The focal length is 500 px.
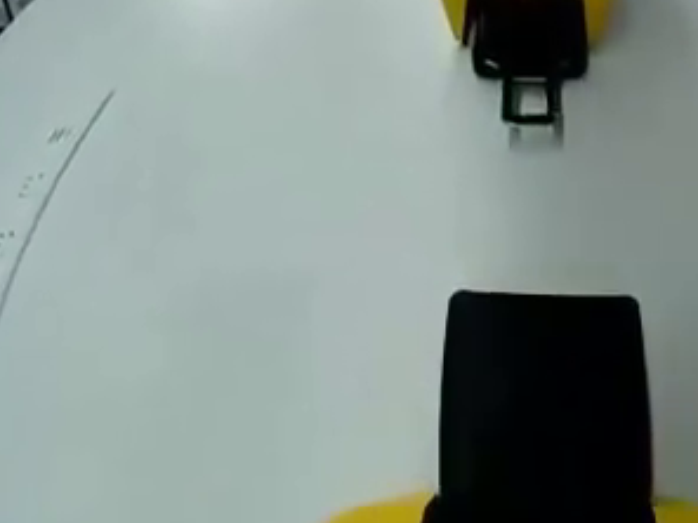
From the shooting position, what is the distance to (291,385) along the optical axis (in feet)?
0.511

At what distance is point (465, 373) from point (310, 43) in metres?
0.214

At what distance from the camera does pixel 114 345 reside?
0.188m

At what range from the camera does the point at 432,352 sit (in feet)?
0.482

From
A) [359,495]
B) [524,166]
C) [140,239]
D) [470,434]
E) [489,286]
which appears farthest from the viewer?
[140,239]

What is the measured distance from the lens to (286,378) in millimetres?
158

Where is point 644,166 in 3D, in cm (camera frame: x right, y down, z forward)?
(10.7, -3.7, 15.8)

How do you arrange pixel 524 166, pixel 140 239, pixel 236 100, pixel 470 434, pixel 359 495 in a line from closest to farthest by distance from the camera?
pixel 470 434
pixel 359 495
pixel 524 166
pixel 140 239
pixel 236 100

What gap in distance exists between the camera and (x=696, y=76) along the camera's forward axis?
0.176m

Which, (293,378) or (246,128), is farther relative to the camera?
(246,128)

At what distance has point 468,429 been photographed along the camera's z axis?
0.100 metres

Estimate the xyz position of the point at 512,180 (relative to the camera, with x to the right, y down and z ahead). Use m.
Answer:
(0.058, -0.030, 0.171)

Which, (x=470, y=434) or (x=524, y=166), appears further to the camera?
(x=524, y=166)

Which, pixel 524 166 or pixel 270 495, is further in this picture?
pixel 524 166

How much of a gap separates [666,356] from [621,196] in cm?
6.2

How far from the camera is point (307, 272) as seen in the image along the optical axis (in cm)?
17.6

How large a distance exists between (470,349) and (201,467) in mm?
101

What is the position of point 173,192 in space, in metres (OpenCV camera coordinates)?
(-0.084, -0.031, 0.222)

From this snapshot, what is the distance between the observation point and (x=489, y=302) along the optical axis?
11.2 cm

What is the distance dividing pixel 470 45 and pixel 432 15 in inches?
1.60

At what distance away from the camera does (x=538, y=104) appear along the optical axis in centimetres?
18.7

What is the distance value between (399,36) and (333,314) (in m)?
0.154
